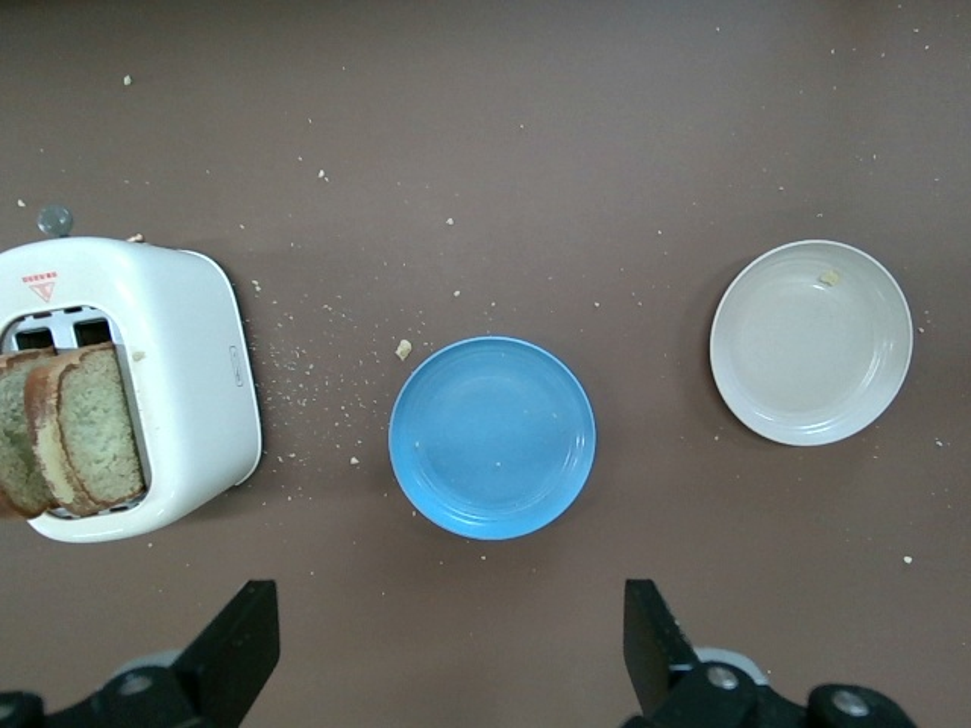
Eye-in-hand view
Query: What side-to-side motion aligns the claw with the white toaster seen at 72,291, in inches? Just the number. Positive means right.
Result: -11.2
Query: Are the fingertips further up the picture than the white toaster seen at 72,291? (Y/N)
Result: N.
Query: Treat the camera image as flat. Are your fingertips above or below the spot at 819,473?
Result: Below.
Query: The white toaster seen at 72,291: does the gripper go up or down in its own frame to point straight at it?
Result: up
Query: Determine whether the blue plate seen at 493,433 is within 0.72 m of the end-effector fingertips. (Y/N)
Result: Y.
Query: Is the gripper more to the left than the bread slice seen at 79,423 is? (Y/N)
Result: N.
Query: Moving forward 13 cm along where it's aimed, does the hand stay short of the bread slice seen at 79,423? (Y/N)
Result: Y.
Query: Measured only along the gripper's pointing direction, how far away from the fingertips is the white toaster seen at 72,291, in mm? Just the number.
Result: 254
